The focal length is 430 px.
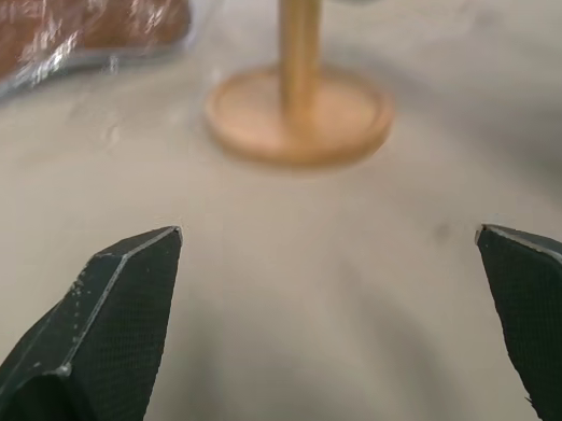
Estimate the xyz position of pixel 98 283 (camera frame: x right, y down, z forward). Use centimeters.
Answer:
(-2.9, 1.2, 6.8)

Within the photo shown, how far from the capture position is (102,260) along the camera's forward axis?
0.239 feet

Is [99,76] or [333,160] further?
[99,76]

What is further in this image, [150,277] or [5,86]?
[5,86]

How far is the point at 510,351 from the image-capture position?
3.37 inches

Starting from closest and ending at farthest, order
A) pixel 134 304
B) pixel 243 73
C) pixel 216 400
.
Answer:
pixel 134 304 < pixel 216 400 < pixel 243 73

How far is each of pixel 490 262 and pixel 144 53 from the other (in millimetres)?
304

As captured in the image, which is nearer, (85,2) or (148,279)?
(148,279)

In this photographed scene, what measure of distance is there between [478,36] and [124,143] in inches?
12.27

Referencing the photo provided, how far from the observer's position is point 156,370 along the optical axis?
0.08 metres

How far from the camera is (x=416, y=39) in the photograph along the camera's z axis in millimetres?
358

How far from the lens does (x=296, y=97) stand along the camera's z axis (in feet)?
0.82

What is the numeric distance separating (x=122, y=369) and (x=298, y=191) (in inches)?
5.77

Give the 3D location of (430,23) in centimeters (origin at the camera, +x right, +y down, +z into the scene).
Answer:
(13.8, -17.4, 39.0)

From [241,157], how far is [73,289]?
0.17 metres

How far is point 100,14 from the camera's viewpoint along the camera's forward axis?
0.959ft

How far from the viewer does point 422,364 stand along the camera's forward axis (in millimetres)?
127

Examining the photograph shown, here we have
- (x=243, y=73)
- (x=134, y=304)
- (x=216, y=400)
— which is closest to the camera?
(x=134, y=304)

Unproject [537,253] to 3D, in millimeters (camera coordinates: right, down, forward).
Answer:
(47, 8, 76)

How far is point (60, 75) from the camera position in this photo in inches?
12.16

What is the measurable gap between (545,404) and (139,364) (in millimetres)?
73

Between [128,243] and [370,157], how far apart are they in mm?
168

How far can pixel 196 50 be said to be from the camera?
34.6 cm
